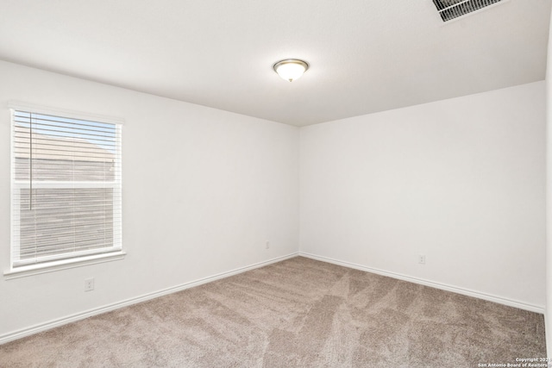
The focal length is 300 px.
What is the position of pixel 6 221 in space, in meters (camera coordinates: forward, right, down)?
(2.44, -2.23, 0.31)

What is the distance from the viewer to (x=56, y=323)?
2662mm

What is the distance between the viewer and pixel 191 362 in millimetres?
2148

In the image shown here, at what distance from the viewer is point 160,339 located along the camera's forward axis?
2.44 m

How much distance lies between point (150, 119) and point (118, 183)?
784mm

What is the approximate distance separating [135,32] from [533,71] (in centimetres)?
329

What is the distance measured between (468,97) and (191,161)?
3332 millimetres

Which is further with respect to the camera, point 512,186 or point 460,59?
point 512,186

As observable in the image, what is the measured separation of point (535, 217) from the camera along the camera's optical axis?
116 inches

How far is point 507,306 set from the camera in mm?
3072

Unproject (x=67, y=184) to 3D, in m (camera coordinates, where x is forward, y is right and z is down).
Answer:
(2.77, -1.95, 0.01)

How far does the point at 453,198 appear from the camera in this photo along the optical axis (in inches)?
138

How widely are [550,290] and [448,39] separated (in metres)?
1.84

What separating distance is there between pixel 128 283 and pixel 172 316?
0.68 metres

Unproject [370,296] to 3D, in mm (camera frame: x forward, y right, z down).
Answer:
(3338, 1068, 1278)

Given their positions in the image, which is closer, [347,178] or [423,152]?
[423,152]

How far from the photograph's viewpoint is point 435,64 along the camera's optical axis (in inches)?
97.7

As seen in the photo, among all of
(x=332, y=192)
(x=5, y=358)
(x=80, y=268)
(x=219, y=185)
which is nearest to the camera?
(x=5, y=358)

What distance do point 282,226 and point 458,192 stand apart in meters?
2.57

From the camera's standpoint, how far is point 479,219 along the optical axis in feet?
10.8

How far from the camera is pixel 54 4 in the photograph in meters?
1.66

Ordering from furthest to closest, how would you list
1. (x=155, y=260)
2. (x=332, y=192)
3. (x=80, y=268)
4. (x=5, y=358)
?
(x=332, y=192) > (x=155, y=260) > (x=80, y=268) > (x=5, y=358)

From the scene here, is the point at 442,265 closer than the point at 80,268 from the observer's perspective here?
No
